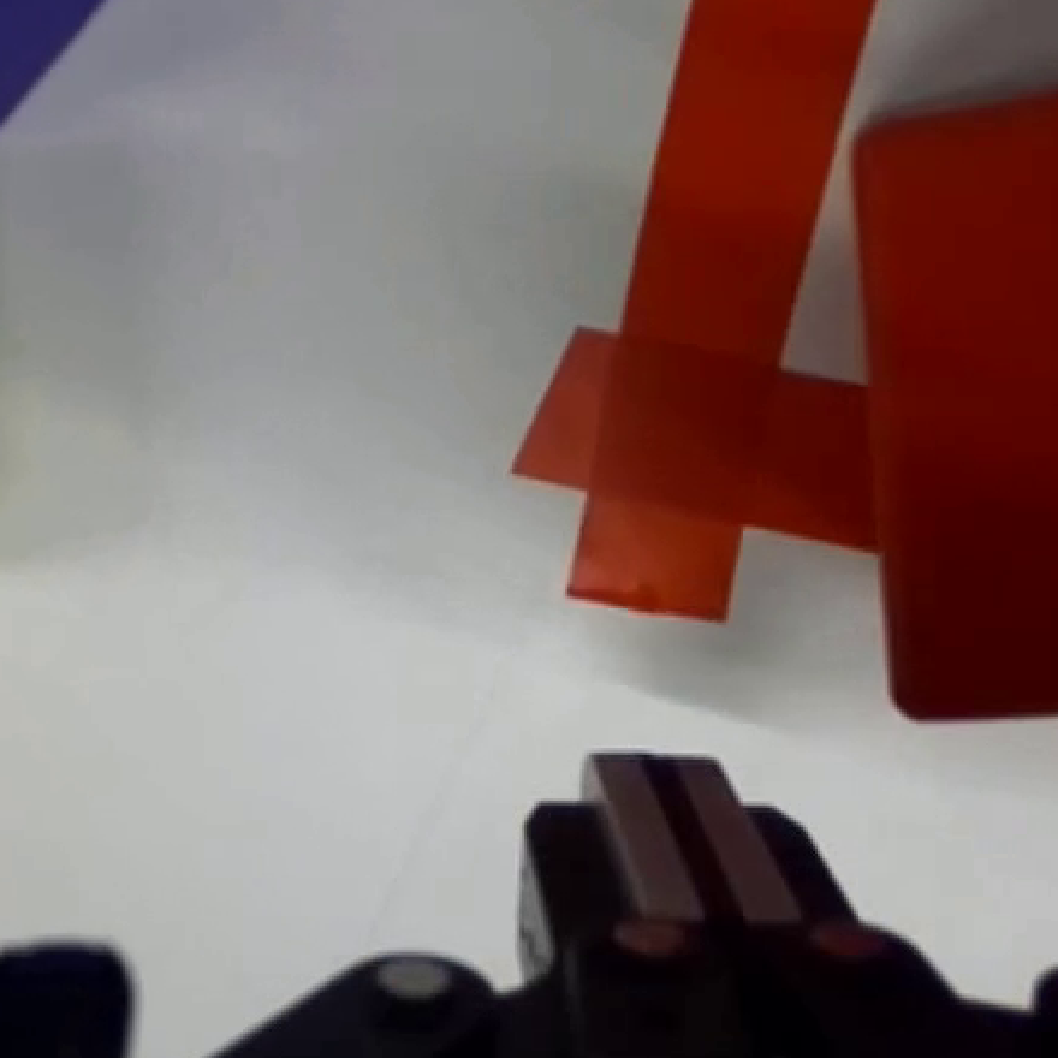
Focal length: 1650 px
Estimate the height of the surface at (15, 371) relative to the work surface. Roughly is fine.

0 cm

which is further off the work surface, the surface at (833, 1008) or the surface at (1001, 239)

the surface at (833, 1008)

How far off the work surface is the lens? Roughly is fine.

19 cm

